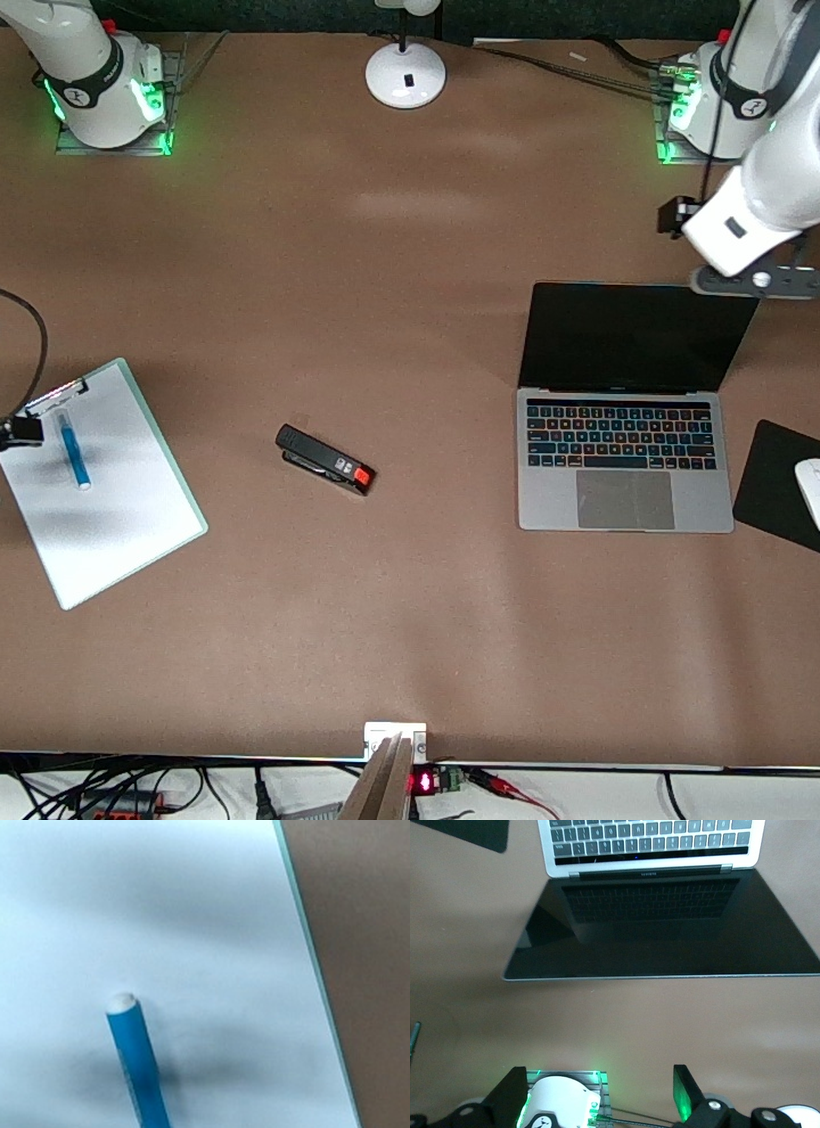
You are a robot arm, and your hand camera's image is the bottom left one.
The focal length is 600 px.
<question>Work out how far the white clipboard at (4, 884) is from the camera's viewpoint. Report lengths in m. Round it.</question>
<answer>The camera is 0.28 m from the white clipboard at (4, 884).</answer>
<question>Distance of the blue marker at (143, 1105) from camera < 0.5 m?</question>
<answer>Yes.</answer>
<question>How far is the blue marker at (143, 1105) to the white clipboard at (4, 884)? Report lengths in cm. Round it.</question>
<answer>The distance is about 13 cm.</answer>
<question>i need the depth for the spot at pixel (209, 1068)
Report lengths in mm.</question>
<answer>305 mm, roughly.</answer>
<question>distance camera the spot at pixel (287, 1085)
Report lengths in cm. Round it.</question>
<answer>Around 31 cm.</answer>
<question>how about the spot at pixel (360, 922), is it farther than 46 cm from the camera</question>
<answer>No.</answer>
